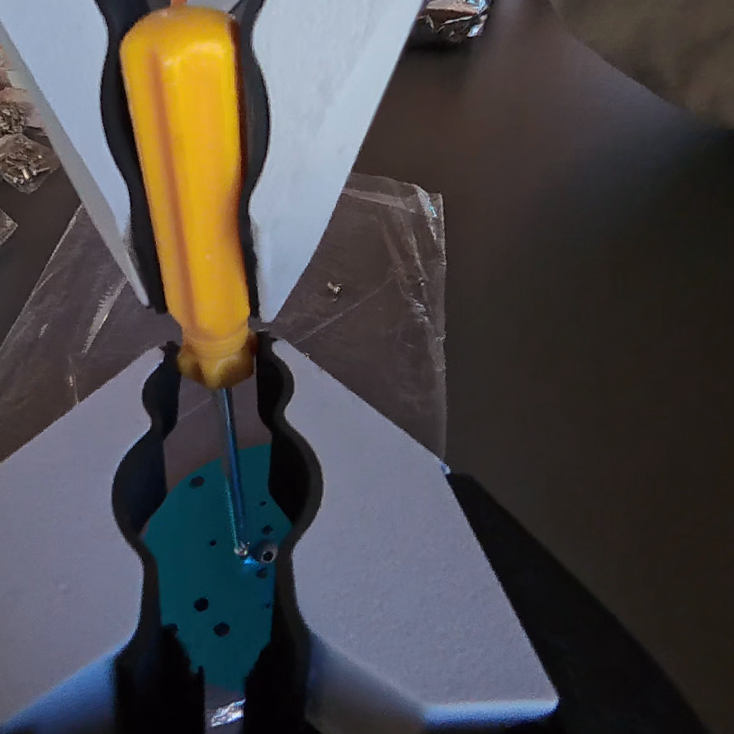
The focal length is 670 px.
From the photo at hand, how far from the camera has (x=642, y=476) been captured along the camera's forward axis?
23.8 centimetres

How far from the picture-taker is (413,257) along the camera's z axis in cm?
30.4

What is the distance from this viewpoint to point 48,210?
30.7cm

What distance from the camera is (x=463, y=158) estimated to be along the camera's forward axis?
14.21 inches

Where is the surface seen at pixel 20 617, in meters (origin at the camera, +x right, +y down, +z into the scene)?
(-0.039, 0.028, 0.065)

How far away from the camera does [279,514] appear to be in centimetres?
20.7

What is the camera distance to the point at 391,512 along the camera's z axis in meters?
0.090

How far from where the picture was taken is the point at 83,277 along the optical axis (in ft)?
0.898

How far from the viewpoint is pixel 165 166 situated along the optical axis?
0.100 metres

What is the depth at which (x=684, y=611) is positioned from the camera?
0.208 meters
